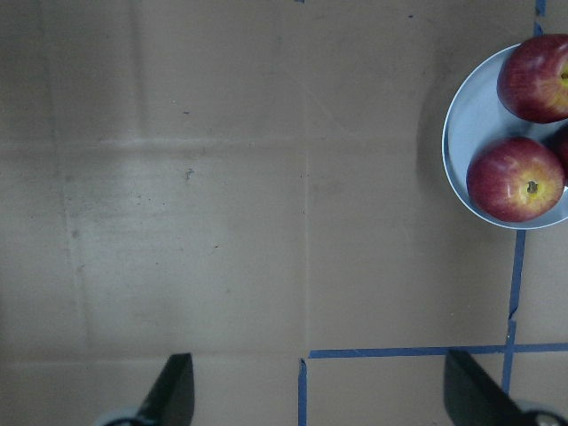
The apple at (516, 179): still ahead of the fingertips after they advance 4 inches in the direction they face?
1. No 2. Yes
2
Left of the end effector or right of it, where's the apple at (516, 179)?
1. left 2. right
2
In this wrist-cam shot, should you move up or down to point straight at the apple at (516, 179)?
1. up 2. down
1
